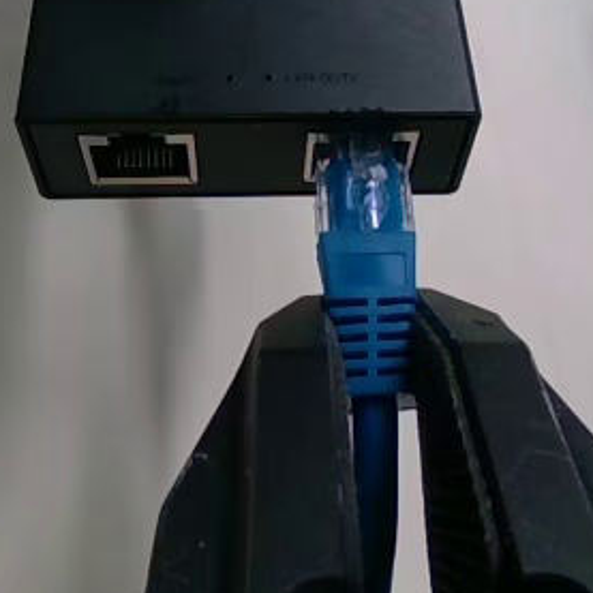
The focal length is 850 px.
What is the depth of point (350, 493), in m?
0.065
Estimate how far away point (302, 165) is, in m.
0.135
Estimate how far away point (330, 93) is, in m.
0.120
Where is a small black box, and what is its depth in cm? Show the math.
Location: (232, 18)
Endpoints: (31, 33), (463, 33)
Size in pixels = 463 - 31 = 432 px
True size ≈ 6.6 cm
Depth = focal length × true size / size in pixels = 850 × 6.6 / 432 = 13.0 cm
